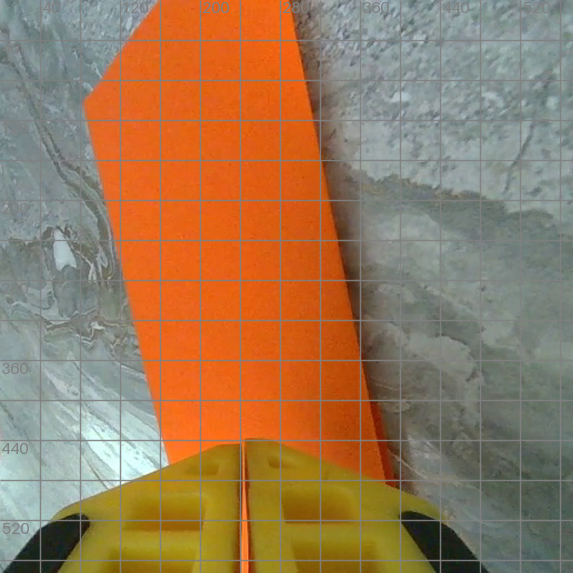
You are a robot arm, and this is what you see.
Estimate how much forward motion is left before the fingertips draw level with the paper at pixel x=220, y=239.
~4.5 centimeters
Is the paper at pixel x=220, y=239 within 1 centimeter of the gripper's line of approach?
no
